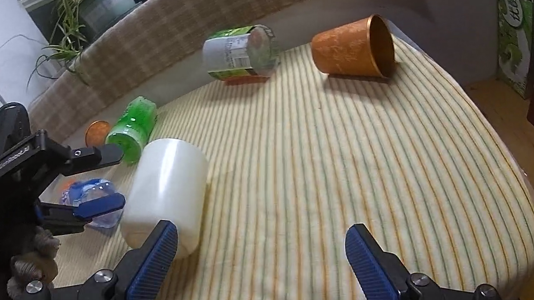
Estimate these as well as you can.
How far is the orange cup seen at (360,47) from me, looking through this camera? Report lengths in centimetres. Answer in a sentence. The depth of the orange cup seen at (360,47) is 23.8 centimetres.
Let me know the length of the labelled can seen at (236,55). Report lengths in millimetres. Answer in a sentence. The true length of the labelled can seen at (236,55), not its pixel size, is 118 millimetres.
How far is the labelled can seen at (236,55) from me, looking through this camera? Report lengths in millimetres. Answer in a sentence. Along the camera's viewing axis, the labelled can seen at (236,55) is 347 millimetres out.
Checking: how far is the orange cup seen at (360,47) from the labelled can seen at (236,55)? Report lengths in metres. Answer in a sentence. The actual distance between the orange cup seen at (360,47) and the labelled can seen at (236,55) is close to 0.174 metres.
